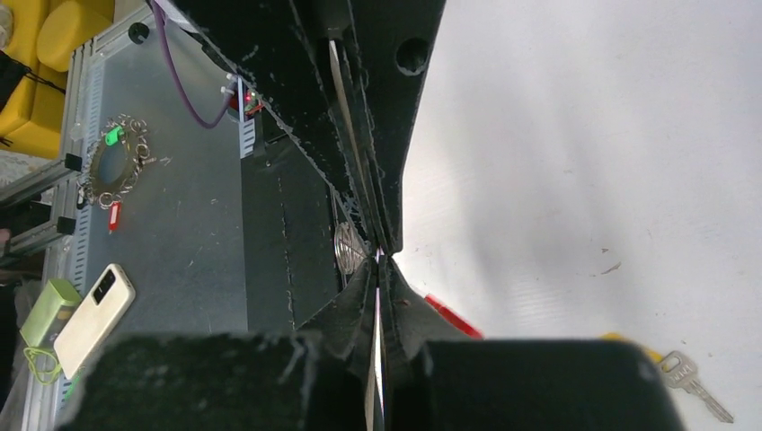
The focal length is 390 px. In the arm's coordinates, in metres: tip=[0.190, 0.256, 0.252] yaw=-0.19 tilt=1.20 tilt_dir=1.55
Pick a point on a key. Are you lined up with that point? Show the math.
Key: pixel (678, 368)
Spot straight below the gripper: (486, 302)
Gap right in the image ~ 0.139 m
Gap up in the image ~ -0.054 m
Image right, in the arm's axes = (cos(yaw), sin(yaw)) = (cos(-0.19), sin(-0.19)) = (0.982, -0.189)
Image up, in the arm's axes = (-sin(yaw), cos(yaw)) = (0.189, 0.982)
Move = gap right * image right + gap up * image up = 0.139 * (0.982, -0.189) + (-0.054) * (0.189, 0.982) = (0.126, -0.079) m
New position = tip + move = (0.190, 0.256) + (0.126, -0.079) = (0.316, 0.177) m
Length of the move = sqrt(0.126**2 + (-0.079)**2) = 0.149 m
Lined up (within 0.02 m)? 0.149 >= 0.02, so no
